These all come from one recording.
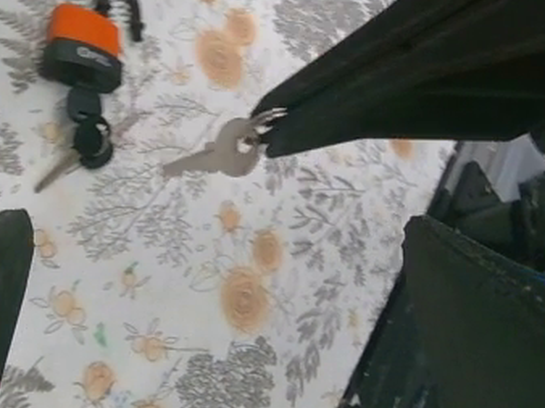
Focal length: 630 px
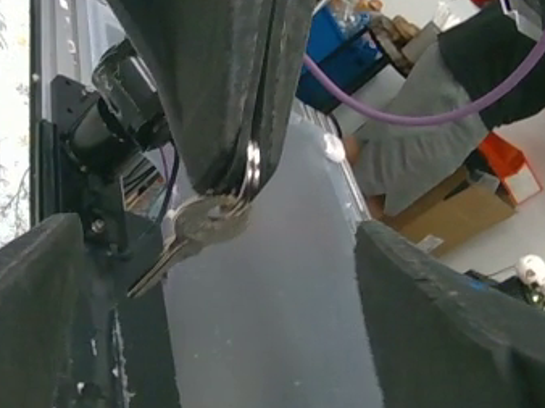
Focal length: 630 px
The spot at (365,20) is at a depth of 262.2 cm.
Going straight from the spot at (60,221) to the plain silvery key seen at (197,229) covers 3.5 cm.
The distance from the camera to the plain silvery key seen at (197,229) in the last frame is 11.5 cm.
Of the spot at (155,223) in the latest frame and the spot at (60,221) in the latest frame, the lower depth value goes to the spot at (60,221) in the latest frame.
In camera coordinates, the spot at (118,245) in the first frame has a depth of 35.9 cm.
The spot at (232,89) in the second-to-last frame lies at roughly 45.6 cm from the camera.
